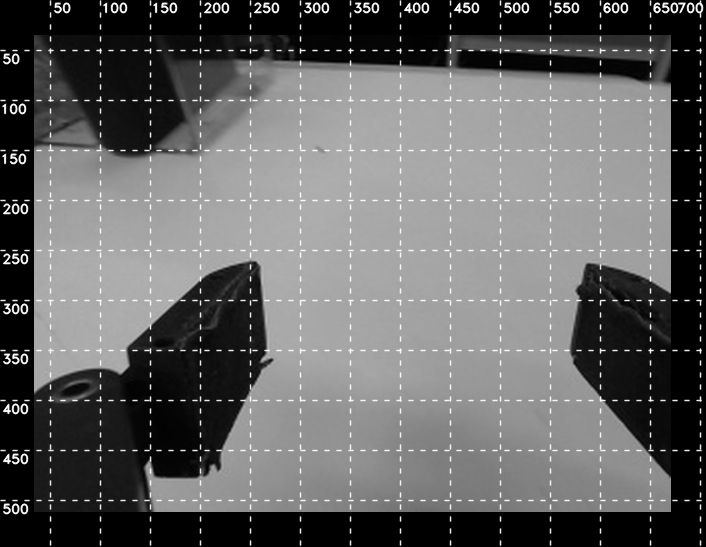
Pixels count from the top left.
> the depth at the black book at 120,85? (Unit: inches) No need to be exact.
About 11 in
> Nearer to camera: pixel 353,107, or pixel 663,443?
Pixel 663,443
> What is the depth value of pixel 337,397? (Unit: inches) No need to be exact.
About 6 in
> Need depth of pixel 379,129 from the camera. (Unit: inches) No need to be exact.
About 12 in
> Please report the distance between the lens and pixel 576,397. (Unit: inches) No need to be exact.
About 6 in
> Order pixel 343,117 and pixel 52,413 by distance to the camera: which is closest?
Pixel 52,413
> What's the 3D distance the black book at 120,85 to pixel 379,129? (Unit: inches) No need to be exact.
About 7 in
